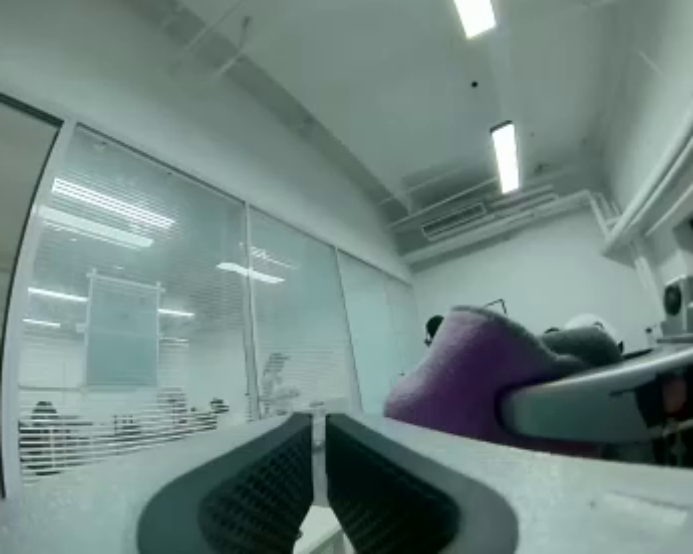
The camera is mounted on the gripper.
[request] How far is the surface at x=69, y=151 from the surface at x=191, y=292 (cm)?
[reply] I'd say 86 cm.
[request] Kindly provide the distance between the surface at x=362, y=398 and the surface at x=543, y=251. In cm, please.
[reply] Best guess: 336 cm.
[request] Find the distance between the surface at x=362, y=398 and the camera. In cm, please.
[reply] Somewhere near 248 cm.
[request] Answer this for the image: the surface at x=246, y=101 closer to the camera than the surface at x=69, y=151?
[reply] no
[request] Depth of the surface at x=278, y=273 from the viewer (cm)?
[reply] 199 cm or so.
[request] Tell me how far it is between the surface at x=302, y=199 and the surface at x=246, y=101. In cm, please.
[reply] ~96 cm
